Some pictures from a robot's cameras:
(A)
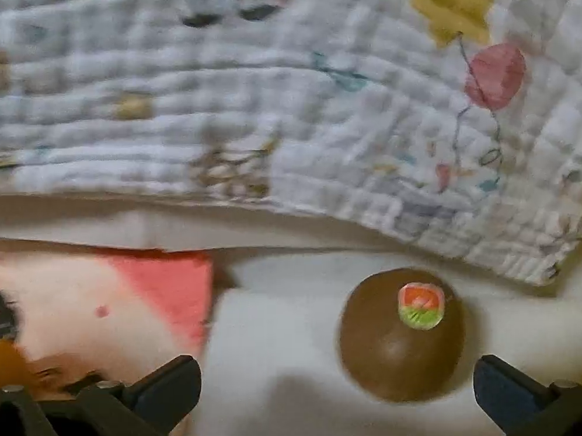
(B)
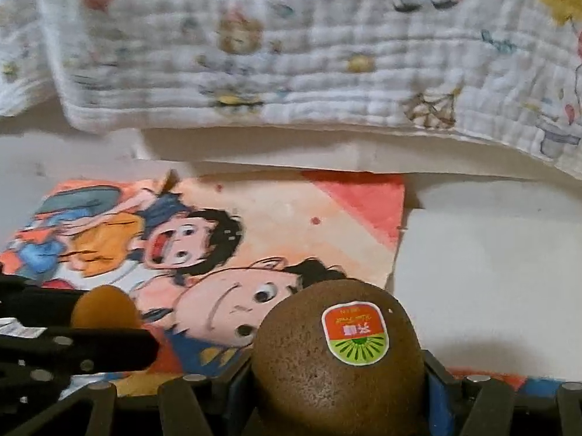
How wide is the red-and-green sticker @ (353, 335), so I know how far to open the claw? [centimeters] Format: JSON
{"estimate_cm": 1.6}

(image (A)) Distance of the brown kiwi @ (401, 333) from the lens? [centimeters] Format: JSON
{"estimate_cm": 17.0}

